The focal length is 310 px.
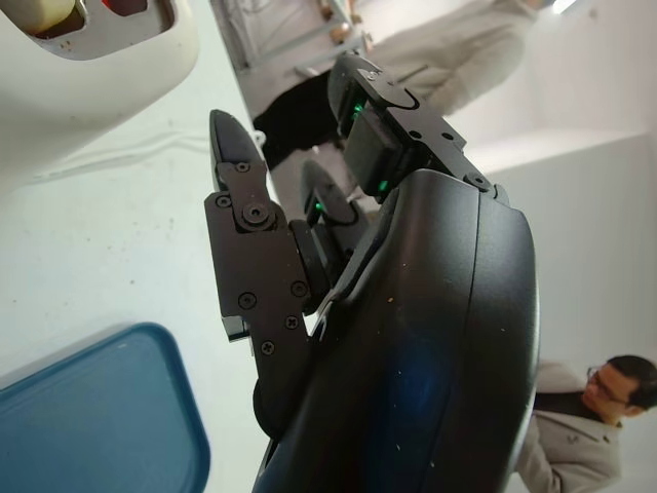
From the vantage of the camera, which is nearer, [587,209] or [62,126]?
[62,126]

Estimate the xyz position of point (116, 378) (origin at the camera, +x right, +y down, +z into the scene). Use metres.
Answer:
(-0.155, 0.105, 0.236)

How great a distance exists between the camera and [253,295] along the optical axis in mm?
77

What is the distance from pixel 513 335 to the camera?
0.203 feet

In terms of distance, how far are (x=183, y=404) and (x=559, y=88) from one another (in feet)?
11.179

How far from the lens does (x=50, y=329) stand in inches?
8.05

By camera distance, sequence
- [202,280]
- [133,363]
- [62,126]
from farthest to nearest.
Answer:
[202,280], [133,363], [62,126]

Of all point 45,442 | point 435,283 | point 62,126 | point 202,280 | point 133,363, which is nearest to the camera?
point 435,283

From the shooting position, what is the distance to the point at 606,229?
2.360 m

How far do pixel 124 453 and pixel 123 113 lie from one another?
254 mm

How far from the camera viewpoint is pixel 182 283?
1.028 ft

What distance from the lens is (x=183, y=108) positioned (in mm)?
370

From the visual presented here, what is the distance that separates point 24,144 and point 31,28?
0.120ft

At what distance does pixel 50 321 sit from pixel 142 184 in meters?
0.141

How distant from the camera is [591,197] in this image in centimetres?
235.7

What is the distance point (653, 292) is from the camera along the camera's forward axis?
2.231 metres

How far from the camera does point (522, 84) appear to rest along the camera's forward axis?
267.8cm

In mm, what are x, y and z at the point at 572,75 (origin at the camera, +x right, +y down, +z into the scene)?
(2059, -1343, 2443)

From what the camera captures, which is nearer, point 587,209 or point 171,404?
point 171,404

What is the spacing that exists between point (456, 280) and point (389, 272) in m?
0.014

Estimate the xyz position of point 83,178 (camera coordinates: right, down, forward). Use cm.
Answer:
(-18.7, -5.0, 24.4)

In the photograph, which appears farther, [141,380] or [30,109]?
[141,380]

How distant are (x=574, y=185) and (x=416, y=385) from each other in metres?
3.087
